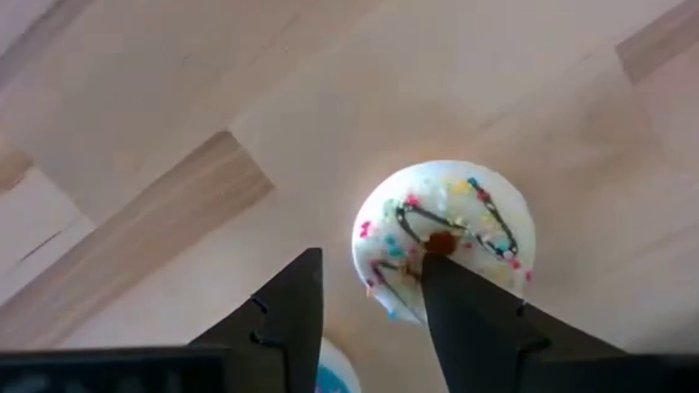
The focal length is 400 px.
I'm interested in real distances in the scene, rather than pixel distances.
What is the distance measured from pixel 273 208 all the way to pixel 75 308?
3.43 inches

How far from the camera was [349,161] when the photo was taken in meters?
0.13

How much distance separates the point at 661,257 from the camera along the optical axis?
0.14 meters

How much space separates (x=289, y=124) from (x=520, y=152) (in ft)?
0.24

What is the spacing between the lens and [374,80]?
4.66 inches

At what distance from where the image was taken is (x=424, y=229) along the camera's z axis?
0.360ft

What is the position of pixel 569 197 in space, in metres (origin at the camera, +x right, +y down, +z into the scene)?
(0.071, 0.000, 0.130)

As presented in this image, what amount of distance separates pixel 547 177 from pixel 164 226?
0.13m

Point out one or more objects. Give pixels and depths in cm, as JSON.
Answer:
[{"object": "pale sprinkled donut", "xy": [442, 240], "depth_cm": 11.0}]

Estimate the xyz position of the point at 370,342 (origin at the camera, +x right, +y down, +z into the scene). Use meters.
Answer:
(0.008, 0.055, 0.149)

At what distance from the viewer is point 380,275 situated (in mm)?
115

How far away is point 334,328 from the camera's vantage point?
147 mm

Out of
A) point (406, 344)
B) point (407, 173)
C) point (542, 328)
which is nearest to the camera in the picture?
point (542, 328)

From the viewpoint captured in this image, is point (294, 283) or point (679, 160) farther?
point (679, 160)

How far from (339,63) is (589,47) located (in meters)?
0.07

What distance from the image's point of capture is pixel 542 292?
0.464 ft

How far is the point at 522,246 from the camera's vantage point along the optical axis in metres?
0.11

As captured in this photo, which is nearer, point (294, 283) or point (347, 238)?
point (294, 283)
